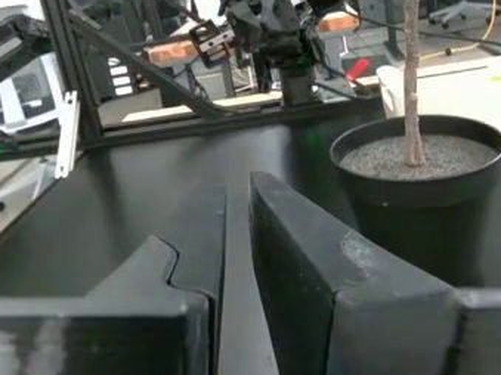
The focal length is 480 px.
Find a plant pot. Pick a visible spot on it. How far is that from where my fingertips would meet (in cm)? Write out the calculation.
Where the fingertips would meet: at (244, 198), depth ≈ 10.9 cm
Plant pot: at (418, 216), depth ≈ 32.2 cm
Forward = object depth − fingertip depth = 32.2 − 10.9 = 21.3 cm
Right of the fingertips ≈ 13.8 cm
Down from the fingertips ≈ 4.8 cm
Distance = √(forward² + right² + down²) = √(21.3² + 13.8² + 4.8²) = 25.8 cm
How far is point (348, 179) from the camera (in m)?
0.341
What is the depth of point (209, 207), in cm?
8.6
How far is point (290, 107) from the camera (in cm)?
77.0
